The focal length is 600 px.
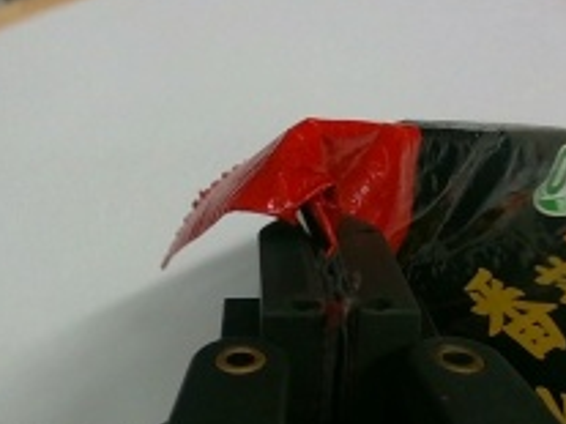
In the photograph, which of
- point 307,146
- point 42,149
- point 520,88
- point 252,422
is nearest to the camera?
point 252,422

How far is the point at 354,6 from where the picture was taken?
12.36 inches

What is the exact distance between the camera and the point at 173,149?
0.841 feet

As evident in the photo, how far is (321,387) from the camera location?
8.1 cm

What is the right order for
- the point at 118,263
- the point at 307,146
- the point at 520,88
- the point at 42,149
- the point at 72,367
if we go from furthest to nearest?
the point at 520,88 → the point at 42,149 → the point at 118,263 → the point at 72,367 → the point at 307,146

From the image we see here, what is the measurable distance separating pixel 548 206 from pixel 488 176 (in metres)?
0.02

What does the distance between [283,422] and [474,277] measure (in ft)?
0.26

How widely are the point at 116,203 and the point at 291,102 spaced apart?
0.300ft

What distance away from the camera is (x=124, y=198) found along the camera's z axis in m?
0.24

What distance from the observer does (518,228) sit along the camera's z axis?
0.14 metres

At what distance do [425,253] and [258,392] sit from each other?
74 millimetres

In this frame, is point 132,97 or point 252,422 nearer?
point 252,422

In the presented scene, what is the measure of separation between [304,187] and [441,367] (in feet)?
0.14

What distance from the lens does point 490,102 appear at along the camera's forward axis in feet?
0.90

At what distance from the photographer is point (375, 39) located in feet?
0.98

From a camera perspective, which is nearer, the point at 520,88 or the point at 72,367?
the point at 72,367

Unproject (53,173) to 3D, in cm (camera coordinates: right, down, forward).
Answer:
(-9.7, -1.6, 24.7)

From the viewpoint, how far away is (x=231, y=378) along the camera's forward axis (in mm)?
68

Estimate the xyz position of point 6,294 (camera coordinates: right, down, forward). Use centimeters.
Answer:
(-10.2, 3.0, 21.4)

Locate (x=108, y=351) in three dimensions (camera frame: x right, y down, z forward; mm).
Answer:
(-61, 49, 202)

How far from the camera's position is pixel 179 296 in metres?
0.21

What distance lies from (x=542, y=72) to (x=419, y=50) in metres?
0.06

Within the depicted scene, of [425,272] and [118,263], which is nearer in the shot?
[425,272]
